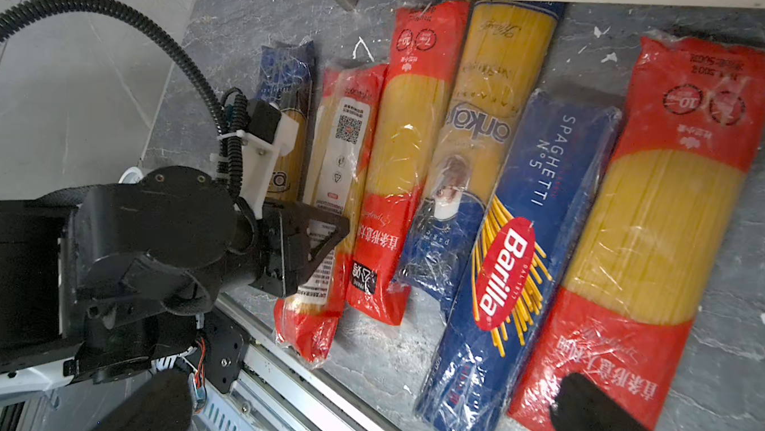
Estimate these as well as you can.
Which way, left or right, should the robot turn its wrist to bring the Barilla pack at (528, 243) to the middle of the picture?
right
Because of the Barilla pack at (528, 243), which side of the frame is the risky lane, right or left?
right
